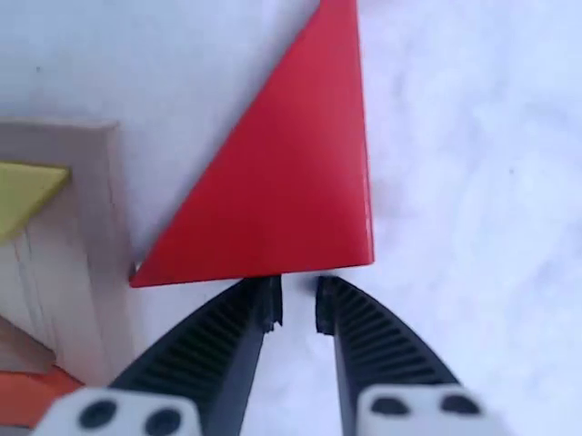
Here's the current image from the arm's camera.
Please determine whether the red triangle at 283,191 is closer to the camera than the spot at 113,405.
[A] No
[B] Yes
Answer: [A]
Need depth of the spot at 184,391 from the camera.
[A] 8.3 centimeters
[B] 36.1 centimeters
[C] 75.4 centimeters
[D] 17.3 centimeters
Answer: [A]
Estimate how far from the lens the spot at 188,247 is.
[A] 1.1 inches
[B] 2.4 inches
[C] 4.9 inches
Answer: [C]
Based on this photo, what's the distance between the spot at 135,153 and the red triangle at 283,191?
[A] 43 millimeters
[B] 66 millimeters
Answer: [A]
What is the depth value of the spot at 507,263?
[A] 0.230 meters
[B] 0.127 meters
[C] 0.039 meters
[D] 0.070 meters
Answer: [B]
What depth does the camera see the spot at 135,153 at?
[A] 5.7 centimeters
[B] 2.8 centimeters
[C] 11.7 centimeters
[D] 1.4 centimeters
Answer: [C]
